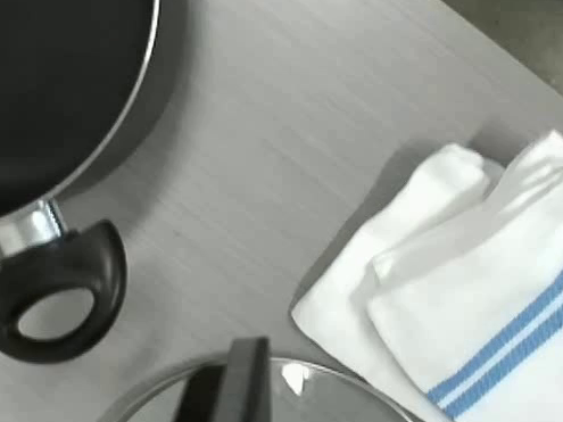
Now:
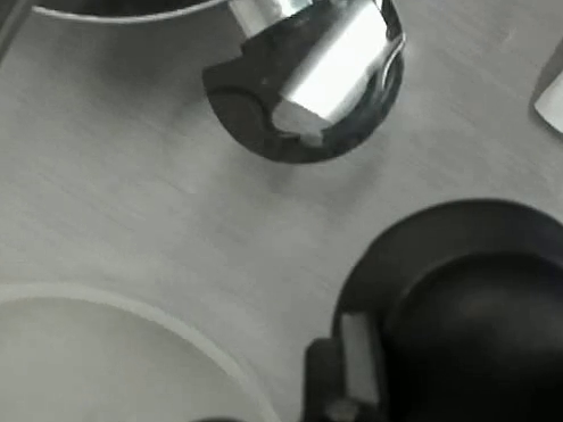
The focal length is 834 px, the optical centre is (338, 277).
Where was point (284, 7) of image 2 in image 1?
[42, 234]
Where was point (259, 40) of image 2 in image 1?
[18, 259]
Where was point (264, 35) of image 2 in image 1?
[22, 255]
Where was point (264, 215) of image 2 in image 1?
[59, 383]
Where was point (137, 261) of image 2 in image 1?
out of view
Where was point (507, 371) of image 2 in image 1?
moved
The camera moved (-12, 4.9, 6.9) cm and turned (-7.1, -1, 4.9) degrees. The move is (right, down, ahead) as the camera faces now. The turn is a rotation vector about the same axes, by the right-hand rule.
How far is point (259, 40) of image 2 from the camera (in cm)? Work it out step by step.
In image 1: (18, 259)
Lens distortion: small
Without the rotation = (18, 259) rotated by (7.1, 1, -4.9) degrees = (27, 182)
Shift in x = 27 - 259 = -232 px
Pixels from centre = 27 - 338 = -311 px
Depth = (focal length × move right - pixels from centre × move ahead) / shift = (834 × (-12) - (-311) × 6.9) / (-232) = (-10008 - (-2145.9)) / (-232) = -7862.1 / (-232) = 33.9 cm
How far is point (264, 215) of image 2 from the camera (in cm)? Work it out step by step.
In image 1: (59, 383)
Lens distortion: small
Without the rotation = (59, 383) rotated by (7.1, 1, -4.9) degrees = (83, 301)
Shift in x = 83 - 264 = -181 px
Pixels from centre = 83 - 338 = -255 px
Depth = (focal length × move right - pixels from centre × move ahead) / shift = (834 × (-12) - (-255) × 6.9) / (-181) = (-10008 - (-1759.5)) / (-181) = -8248.5 / (-181) = 45.6 cm
